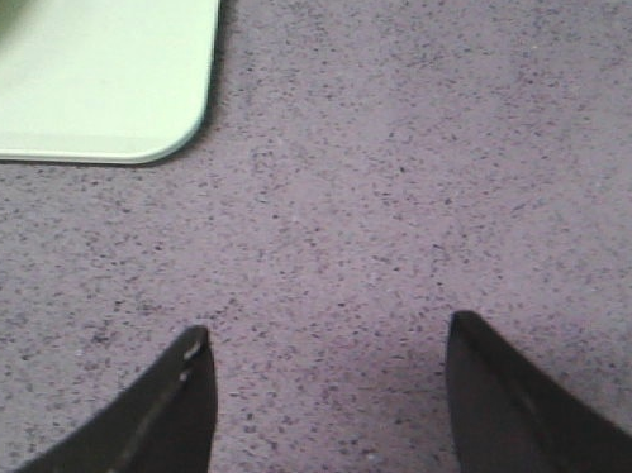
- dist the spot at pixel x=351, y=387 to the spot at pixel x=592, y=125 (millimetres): 175
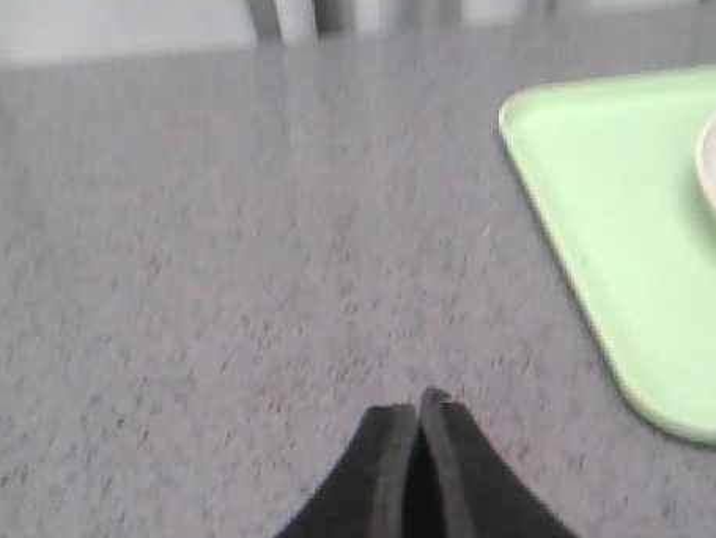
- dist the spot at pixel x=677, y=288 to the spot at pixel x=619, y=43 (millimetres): 279
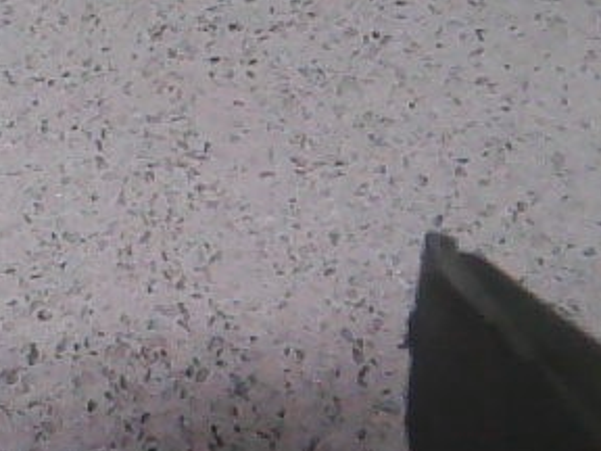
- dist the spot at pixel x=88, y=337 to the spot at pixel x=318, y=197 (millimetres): 61
